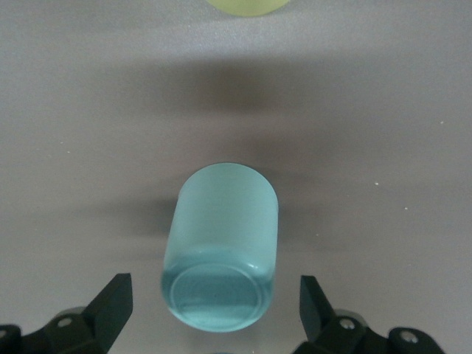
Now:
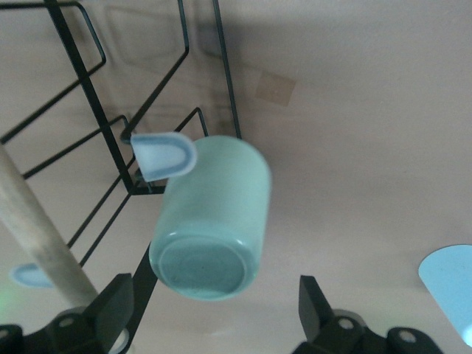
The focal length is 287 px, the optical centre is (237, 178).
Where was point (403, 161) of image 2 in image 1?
[94, 286]
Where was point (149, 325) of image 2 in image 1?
out of view
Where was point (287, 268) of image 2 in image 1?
out of view
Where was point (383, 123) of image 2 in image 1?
[48, 253]
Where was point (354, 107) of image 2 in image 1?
[10, 241]
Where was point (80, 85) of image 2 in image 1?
out of view
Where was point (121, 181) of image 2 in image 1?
out of view
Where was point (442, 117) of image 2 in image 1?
[102, 243]
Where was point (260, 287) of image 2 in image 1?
out of view
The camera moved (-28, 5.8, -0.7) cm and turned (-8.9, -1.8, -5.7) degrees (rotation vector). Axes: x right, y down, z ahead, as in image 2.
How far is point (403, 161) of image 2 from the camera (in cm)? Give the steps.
Same point in image 1: (94, 286)
Lens distortion: small
Corrected for the turn = (94, 286) rotated by (8.9, 1.8, 5.7) degrees = (103, 223)
Parallax in x = 103 - 403 = -300 px
Pixels from centre = 103 - 237 = -134 px
Depth = (focal length * move right - pixels from centre * move ahead) / parallax = (287 * (-28) - (-134) * (-0.7)) / (-300) = (-8036 - 93.8) / (-300) = -8129.8 / (-300) = 27.1 cm
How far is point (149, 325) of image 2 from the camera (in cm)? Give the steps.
Same point in image 1: out of view, so can't triangulate
Depth ~ 47.6 cm
